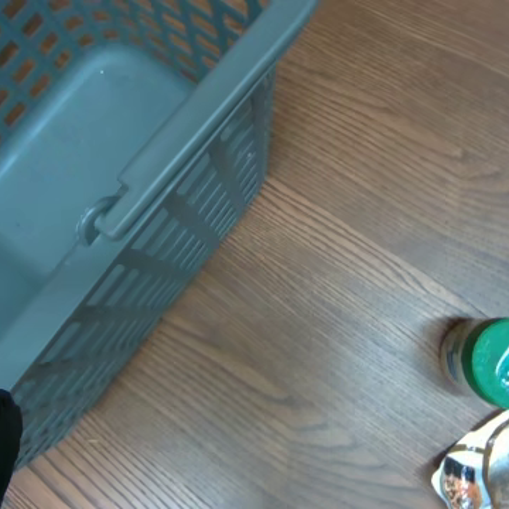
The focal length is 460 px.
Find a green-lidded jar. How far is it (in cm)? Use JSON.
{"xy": [501, 352], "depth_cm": 32.3}
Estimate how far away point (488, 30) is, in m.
0.46
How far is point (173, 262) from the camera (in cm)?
32.4
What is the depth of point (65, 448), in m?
0.43
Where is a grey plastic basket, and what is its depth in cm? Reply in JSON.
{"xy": [40, 129], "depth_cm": 44.5}
